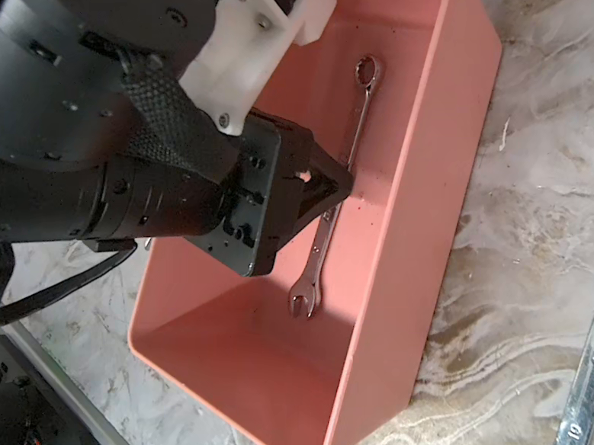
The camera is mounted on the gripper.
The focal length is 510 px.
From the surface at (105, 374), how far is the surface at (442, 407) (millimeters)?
approx. 324 mm
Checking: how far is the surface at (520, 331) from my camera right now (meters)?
approx. 0.252 m
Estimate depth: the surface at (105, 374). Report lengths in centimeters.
approx. 49.8 cm
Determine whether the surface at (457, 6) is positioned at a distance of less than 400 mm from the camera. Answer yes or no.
yes
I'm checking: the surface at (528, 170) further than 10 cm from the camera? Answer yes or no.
yes
